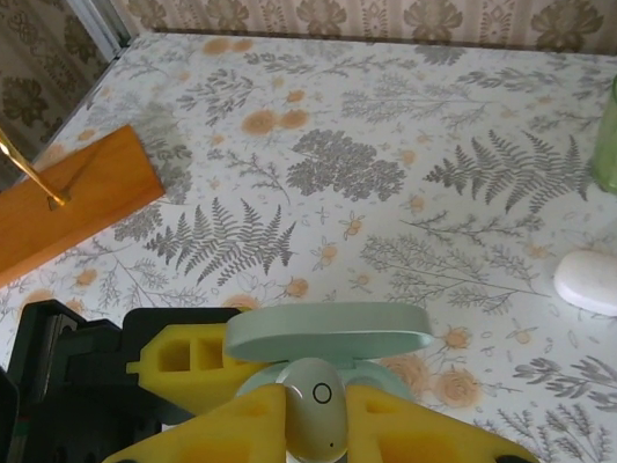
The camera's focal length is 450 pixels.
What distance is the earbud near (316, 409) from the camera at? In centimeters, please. 9.1 cm
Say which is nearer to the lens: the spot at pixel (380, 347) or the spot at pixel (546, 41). the spot at pixel (380, 347)
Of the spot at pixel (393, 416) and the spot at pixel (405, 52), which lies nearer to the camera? the spot at pixel (393, 416)
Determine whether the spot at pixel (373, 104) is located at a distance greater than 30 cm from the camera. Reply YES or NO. YES
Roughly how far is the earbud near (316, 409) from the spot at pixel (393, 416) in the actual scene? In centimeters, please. 2.1 cm
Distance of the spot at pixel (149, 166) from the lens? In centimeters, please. 50.3 cm
